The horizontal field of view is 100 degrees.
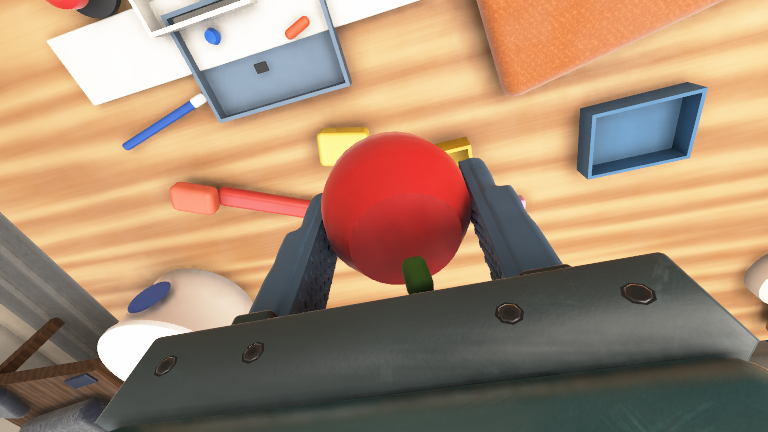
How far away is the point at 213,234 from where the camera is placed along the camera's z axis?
0.49 meters

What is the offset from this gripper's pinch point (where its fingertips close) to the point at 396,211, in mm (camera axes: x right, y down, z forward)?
(-3, 9, -48)

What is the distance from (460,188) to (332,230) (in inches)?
1.89

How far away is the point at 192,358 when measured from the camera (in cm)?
6.8

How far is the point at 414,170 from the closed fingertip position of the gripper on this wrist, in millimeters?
47

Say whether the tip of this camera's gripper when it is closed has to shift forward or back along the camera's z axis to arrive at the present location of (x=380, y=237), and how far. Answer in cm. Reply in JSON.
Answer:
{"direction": "back", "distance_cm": 4.4}

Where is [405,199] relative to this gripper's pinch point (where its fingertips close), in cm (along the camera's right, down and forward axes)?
(0.0, 0.5, -5.0)

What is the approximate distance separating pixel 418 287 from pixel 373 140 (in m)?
0.06

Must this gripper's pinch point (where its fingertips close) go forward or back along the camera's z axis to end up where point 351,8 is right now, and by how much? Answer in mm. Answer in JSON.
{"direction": "forward", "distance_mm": 164}

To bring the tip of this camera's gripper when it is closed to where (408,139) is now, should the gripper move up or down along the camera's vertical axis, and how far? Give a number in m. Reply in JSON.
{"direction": "up", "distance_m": 0.017}

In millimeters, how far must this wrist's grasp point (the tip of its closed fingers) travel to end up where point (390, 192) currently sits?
51

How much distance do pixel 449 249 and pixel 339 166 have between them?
0.05 metres

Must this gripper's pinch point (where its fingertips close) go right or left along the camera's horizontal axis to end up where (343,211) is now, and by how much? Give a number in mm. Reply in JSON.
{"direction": "left", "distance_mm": 20}

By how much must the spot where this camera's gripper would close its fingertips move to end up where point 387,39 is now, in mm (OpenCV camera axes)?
(-3, -175, 185)

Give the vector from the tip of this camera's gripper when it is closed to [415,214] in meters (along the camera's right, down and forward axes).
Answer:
(0.004, 0.010, -0.047)

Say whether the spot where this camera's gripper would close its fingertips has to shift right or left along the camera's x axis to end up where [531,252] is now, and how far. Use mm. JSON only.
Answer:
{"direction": "right", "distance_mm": 32}

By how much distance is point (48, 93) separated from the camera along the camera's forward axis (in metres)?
0.38

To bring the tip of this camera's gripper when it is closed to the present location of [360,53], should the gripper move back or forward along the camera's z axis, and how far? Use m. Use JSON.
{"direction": "forward", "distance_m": 0.193}

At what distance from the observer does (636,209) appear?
1.449ft

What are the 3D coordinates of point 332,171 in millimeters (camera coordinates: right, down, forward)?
(-19, -17, 120)
